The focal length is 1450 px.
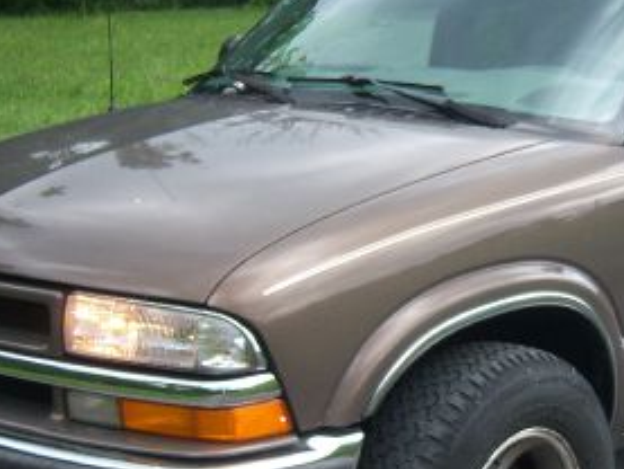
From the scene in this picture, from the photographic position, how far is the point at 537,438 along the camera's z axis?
3412 mm

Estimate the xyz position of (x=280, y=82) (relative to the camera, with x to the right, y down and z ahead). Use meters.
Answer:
(-0.09, -0.45, 4.40)

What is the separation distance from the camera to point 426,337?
3180 millimetres

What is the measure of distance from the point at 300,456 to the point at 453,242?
63cm

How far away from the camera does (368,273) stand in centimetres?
310

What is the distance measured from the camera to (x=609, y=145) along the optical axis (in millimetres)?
3716

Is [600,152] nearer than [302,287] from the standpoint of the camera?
No

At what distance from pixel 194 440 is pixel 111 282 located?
1.21ft

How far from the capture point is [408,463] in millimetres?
3123

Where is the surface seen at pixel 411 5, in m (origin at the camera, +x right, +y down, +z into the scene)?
(0.30, -0.68, 4.39)

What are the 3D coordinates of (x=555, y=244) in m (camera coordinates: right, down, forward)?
(0.59, 0.02, 3.49)

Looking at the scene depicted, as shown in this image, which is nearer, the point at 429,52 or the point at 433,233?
the point at 433,233

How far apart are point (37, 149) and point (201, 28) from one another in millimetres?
26024

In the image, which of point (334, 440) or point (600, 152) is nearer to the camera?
point (334, 440)

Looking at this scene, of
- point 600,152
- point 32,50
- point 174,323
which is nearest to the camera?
point 174,323

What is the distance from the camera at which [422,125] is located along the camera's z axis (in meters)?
3.82

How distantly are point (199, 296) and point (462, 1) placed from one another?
1685mm

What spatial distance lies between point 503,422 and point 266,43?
6.25ft

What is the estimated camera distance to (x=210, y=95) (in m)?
4.48

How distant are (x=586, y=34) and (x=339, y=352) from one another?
1429mm

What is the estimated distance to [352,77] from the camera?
13.8 ft

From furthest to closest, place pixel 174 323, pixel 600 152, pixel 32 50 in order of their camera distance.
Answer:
pixel 32 50, pixel 600 152, pixel 174 323

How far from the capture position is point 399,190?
131 inches
